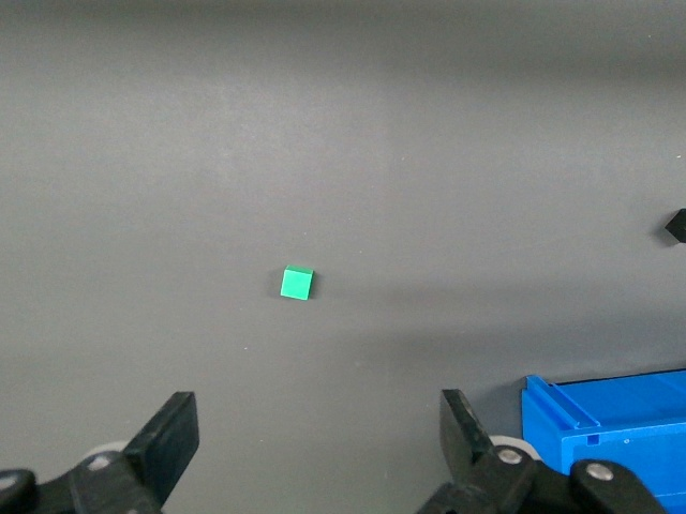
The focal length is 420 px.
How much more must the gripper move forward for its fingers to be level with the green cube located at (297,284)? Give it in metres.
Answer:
0.396 metres
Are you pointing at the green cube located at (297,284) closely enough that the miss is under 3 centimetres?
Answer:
nope
